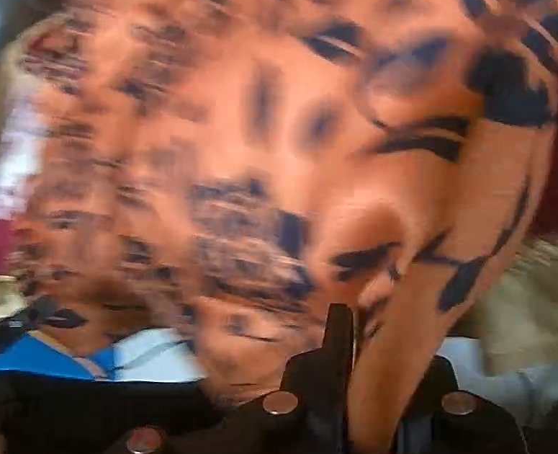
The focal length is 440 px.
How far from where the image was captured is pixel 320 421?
0.254ft

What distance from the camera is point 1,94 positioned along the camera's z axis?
774mm

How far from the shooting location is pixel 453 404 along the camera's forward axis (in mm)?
73

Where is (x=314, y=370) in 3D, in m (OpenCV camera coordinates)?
(0.007, 0.030, 0.091)

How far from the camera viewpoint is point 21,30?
2.635 ft

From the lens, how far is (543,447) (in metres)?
0.061

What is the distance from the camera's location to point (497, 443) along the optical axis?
0.203 ft

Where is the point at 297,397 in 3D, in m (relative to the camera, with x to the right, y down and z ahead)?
(0.003, 0.033, 0.082)

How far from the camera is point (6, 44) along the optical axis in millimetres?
816

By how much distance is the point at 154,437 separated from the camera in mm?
75

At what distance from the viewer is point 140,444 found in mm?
73
